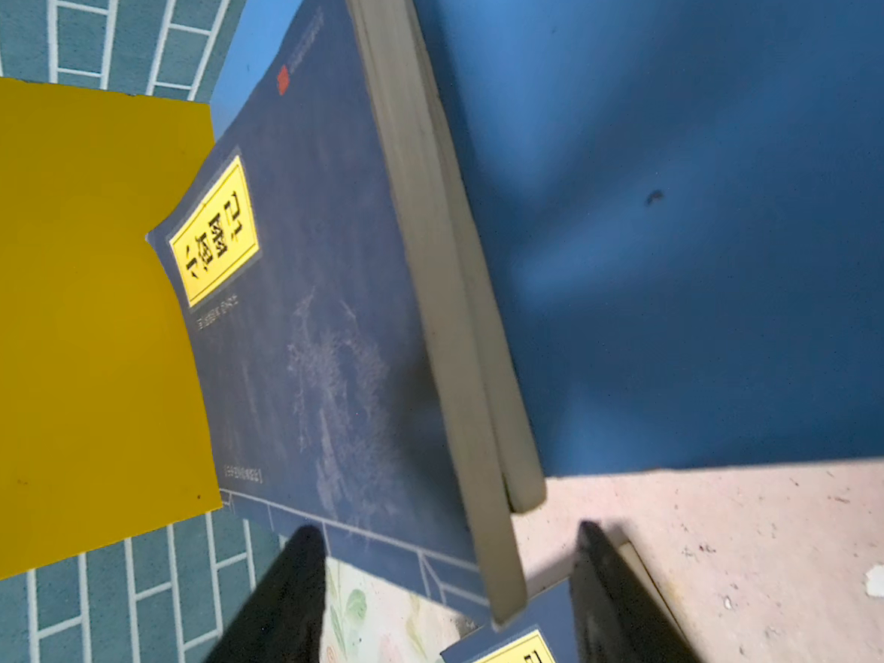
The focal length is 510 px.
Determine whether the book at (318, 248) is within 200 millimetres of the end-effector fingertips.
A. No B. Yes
B
